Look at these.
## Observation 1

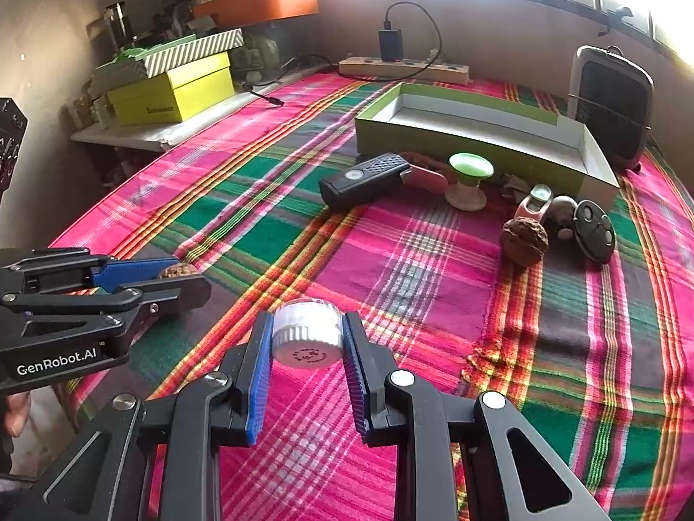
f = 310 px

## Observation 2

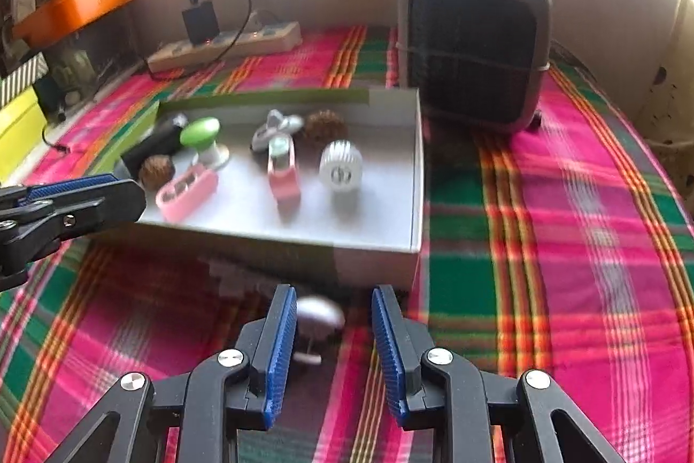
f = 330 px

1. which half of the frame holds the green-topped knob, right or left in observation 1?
right
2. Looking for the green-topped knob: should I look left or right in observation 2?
left
